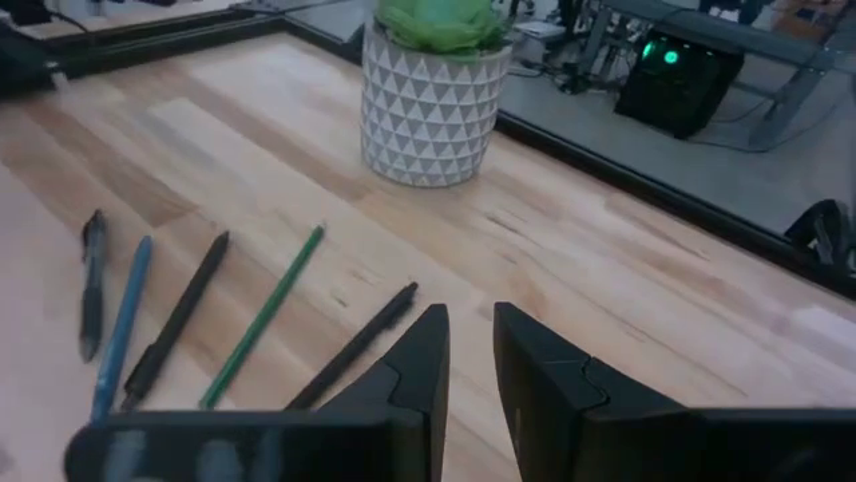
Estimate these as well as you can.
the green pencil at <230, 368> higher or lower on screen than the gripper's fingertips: Lower
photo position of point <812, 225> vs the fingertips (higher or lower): Higher
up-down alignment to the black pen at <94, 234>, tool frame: Down 5 cm
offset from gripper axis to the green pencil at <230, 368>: Left 13 cm, down 11 cm
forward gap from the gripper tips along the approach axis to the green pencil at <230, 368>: 12 cm
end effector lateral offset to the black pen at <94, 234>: Left 26 cm
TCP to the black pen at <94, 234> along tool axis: 20 cm
